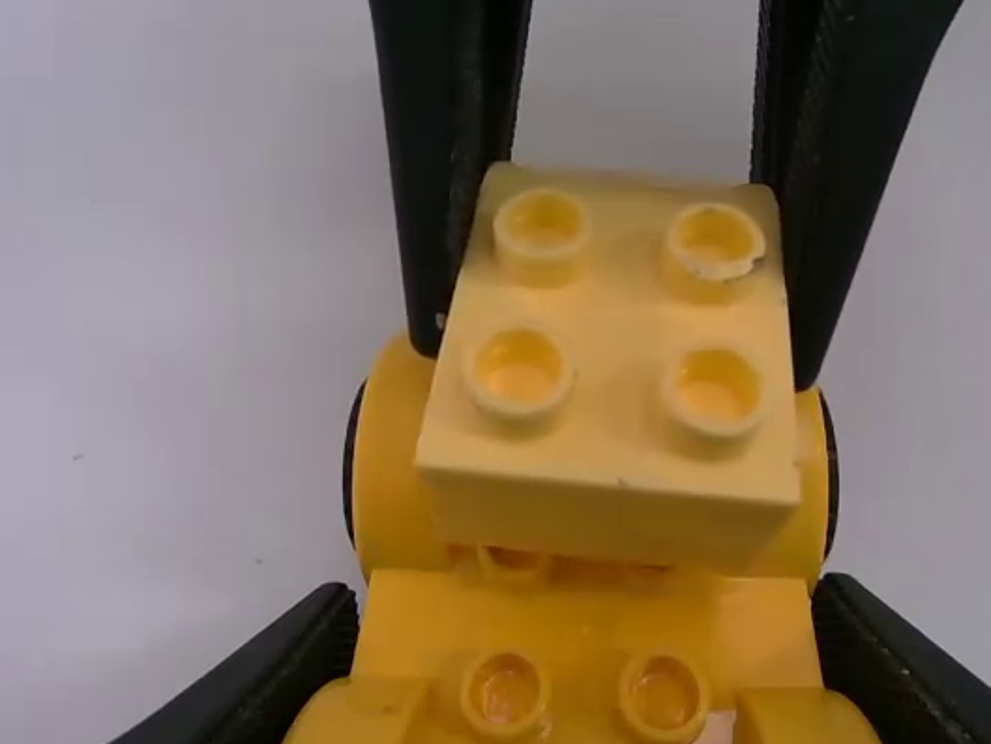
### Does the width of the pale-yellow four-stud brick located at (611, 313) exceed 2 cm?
Yep.

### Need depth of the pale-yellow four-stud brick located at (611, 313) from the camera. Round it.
7 cm.

